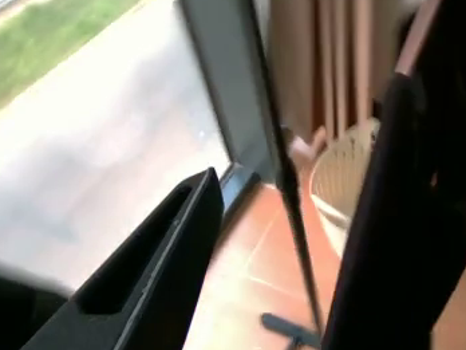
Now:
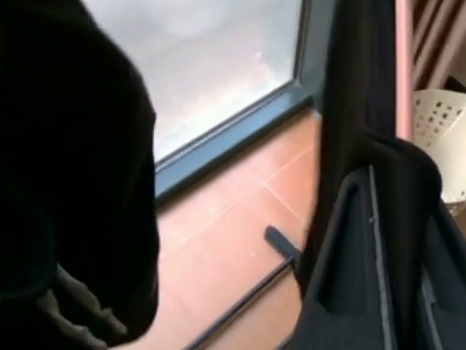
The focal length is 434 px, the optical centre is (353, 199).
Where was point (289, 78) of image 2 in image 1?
[229, 162]
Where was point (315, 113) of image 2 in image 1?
[265, 185]
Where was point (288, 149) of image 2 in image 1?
[254, 229]
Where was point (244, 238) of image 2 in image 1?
[243, 335]
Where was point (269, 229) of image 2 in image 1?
[264, 317]
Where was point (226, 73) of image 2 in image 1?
[166, 186]
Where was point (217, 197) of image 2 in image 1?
[204, 305]
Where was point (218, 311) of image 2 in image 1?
out of view
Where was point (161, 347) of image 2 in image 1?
out of view
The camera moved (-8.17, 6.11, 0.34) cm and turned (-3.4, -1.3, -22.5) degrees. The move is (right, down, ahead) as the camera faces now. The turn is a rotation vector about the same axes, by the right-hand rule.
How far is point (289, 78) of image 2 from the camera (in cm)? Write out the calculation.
In image 1: (229, 162)
Lens distortion: small
Corrected for the turn = (229, 162) rotated by (3.4, 1.3, 22.5) degrees = (267, 94)
Parallax in x = 267 − 289 = -22 px
Pixels from centre = 267 − 353 = -86 px
Depth = (focal length × move right − pixels from centre × move ahead) ÷ parallax = (434 × (-8.17) − (-86) × 0.34) ÷ (-22) = (-3545.78 − (-29.24)) ÷ (-22) = -3516.54 ÷ (-22) = 159.8 cm
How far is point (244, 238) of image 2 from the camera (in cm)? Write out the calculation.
In image 1: (243, 335)
Lens distortion: small
Corrected for the turn = (243, 335) rotated by (3.4, 1.3, 22.5) degrees = (217, 258)
Parallax in x = 217 − 244 = -27 px
Pixels from centre = 217 − 353 = -136 px
Depth = (focal length × move right − pixels from centre × move ahead) ÷ parallax = (434 × (-8.17) − (-136) × 0.34) ÷ (-27) = (-3545.78 − (-46.24)) ÷ (-27) = -3499.54 ÷ (-27) = 129.6 cm
